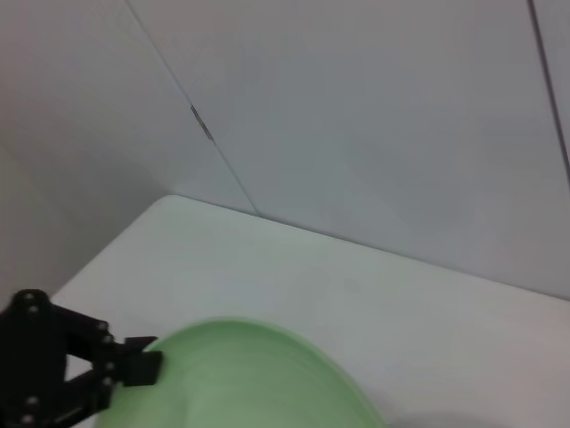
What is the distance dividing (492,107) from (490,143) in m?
0.030

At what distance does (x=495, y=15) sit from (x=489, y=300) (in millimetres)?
256

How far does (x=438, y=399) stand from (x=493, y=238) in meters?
0.128

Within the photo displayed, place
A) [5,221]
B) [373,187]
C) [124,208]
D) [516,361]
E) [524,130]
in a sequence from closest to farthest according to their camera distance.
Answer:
1. [524,130]
2. [516,361]
3. [373,187]
4. [124,208]
5. [5,221]

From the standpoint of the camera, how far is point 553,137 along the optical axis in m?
0.363

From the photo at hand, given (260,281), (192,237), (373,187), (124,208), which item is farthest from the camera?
(124,208)

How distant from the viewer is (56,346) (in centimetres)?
29.0

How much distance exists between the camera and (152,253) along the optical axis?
791mm

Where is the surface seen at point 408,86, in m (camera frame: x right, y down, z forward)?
(0.081, -0.084, 0.409)

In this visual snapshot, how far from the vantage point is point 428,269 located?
0.562 meters

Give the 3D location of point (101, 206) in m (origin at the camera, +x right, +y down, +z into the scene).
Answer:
(-0.352, -0.014, 1.193)

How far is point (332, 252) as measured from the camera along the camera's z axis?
0.636 meters

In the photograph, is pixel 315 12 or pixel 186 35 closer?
pixel 315 12

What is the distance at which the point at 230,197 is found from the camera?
2.486 feet

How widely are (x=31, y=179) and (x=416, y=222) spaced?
1.102 meters

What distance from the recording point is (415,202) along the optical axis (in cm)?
50.6

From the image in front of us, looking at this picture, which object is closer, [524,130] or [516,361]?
[524,130]

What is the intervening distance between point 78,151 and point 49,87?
6.41 inches

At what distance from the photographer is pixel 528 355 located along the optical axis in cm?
45.6

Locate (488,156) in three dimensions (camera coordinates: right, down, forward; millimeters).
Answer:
(134, -38, 409)

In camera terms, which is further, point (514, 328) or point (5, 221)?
point (5, 221)

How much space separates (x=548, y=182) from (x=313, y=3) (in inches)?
7.50

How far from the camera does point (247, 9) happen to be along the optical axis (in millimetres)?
463
